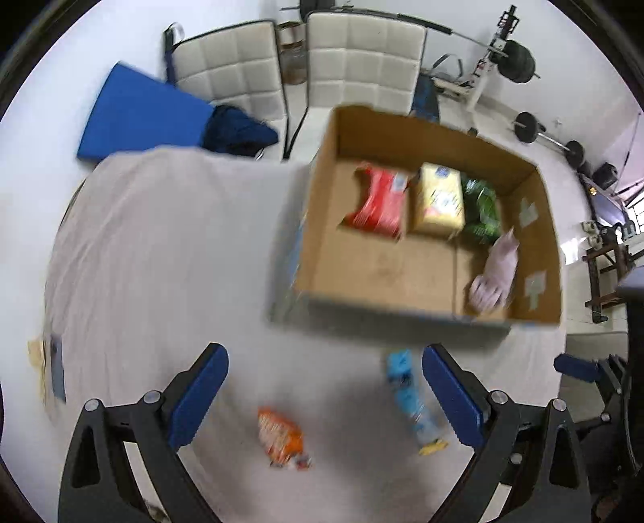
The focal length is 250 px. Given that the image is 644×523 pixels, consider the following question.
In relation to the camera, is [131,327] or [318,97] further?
[318,97]

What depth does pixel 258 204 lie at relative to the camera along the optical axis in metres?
0.352

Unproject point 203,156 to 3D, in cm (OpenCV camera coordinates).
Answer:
(-21.6, -21.3, 38.0)

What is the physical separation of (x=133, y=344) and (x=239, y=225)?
0.857ft

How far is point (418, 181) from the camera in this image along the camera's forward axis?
328mm

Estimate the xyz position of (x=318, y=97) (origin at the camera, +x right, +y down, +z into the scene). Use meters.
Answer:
(-0.009, -0.650, 0.755)

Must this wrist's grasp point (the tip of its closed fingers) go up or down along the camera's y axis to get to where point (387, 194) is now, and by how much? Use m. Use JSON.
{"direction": "up", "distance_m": 0.139}

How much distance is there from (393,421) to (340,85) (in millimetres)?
963

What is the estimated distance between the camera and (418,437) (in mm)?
260

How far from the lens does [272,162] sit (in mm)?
380

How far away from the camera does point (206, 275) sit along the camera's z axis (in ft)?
1.066

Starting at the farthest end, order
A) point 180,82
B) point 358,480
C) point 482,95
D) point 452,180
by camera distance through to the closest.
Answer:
1. point 482,95
2. point 180,82
3. point 452,180
4. point 358,480

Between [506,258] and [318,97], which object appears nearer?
[506,258]

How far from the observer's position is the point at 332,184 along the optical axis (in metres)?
0.345

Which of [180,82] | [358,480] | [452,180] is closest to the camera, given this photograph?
[358,480]

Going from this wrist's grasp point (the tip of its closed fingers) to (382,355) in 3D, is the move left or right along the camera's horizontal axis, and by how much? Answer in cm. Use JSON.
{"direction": "right", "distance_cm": 7.8}

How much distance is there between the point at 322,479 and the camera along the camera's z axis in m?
0.245

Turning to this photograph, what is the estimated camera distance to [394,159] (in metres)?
0.349

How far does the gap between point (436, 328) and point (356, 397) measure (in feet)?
0.454

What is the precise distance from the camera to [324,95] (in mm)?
746

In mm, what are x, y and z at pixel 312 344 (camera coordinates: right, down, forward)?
(-11, 90, 299)

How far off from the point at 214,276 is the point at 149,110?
0.598 metres

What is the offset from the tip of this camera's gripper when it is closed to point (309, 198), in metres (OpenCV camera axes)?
(-0.011, -0.107, 0.101)

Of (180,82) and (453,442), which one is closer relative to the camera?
(453,442)

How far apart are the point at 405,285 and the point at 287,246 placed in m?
0.165

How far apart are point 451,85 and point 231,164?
75.16 inches

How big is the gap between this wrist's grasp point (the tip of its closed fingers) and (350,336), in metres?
0.180
